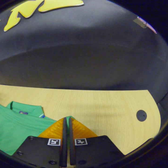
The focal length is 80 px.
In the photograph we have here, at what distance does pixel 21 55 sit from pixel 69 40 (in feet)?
0.614

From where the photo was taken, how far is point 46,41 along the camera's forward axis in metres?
0.168

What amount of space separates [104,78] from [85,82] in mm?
74

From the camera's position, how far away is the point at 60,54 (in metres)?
0.200

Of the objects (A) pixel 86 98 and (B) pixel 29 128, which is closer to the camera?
(B) pixel 29 128

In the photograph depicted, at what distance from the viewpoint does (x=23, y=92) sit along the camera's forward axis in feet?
0.835

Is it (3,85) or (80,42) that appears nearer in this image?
(80,42)

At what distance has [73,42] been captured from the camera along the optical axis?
0.178m

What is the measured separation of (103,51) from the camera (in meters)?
0.197

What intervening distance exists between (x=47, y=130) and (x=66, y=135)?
0.099 feet

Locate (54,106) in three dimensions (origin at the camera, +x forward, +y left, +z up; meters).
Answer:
(0.216, 0.091, -0.082)

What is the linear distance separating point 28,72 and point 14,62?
3.48 inches

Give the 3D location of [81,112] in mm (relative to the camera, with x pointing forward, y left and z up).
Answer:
(203, 5, -95)

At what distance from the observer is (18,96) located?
0.749ft

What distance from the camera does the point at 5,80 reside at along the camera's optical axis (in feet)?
0.825

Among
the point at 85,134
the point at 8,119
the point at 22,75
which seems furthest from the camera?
the point at 22,75

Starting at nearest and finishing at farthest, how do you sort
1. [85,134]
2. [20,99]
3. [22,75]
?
1. [85,134]
2. [20,99]
3. [22,75]

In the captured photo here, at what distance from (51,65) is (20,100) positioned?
0.209 metres

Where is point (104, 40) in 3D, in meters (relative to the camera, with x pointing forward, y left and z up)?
(0.172, -0.068, 0.137)

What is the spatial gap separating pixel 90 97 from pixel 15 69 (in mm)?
340

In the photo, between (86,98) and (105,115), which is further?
(86,98)

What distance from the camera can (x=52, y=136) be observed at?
6.4 centimetres

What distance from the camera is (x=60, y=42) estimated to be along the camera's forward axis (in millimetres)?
174
